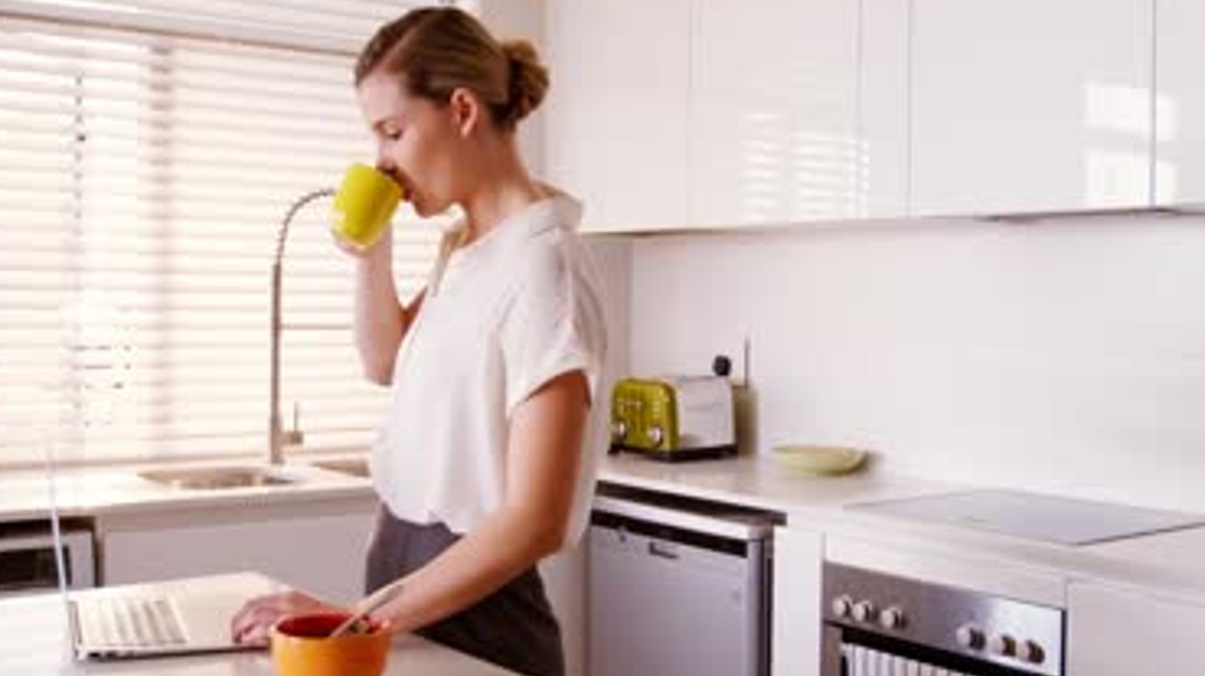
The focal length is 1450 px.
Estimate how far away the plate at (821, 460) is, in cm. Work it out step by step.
Edge pixels: (773, 458), (869, 460)
Physical size ≈ 22.6 cm
Size in pixels = sqrt((869 - 773)^2 + (460 - 458)^2) = 96 px
Distance = focal length * physical size / size in pixels = 1450 * 22.6 / 96 = 341.4 cm
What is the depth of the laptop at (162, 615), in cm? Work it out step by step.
Edge pixels: (72, 612), (279, 589)
Physical size ≈ 23.7 cm
Size in pixels = sqrt((279 - 72)^2 + (612 - 589)^2) = 208 px
Distance = focal length * physical size / size in pixels = 1450 * 23.7 / 208 = 165.2 cm
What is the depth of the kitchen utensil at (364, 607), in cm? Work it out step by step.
Edge pixels: (333, 637), (401, 579)
Physical size ≈ 8.8 cm
Size in pixels = sqrt((401 - 333)^2 + (637 - 579)^2) = 89 px
Distance = focal length * physical size / size in pixels = 1450 * 8.8 / 89 = 143.4 cm
